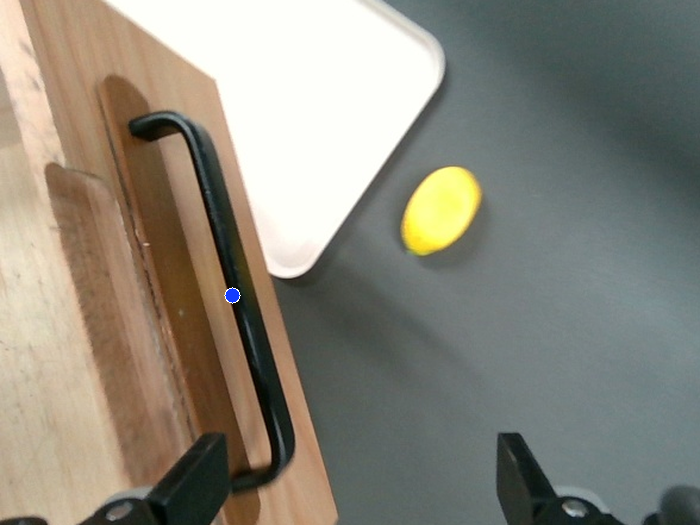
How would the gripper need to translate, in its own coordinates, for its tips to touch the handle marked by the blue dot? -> 4.9 centimeters to the left, then 4.6 centimeters up, then 2.4 centimeters forward.
